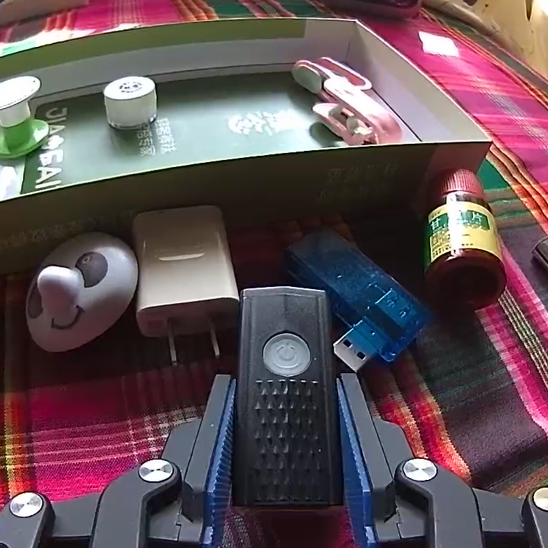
Scanning the image from right to left, is the green spool passed before the brown red-capped bottle at pixel (463,241)? No.
Would the brown red-capped bottle at pixel (463,241) overhang the gripper less than the round power button at pixel (286,353) does? No.
Sorting by position in the frame with the lowest in the image listed first, which of the brown red-capped bottle at pixel (463,241) or the round power button at pixel (286,353) comes first? The round power button.
If a cloth is pulled across the picture starting from the left edge, which gets covered first: the green spool or the white cap at pixel (130,100)? The green spool.
Going left to right through the image, is the round power button at pixel (286,353) the first of the white plug charger and the round power button at pixel (286,353) you would count? No.
If the frame stays fixed, which way must the picture move to put the white cap at pixel (130,100) in the centre, left or right? Right.
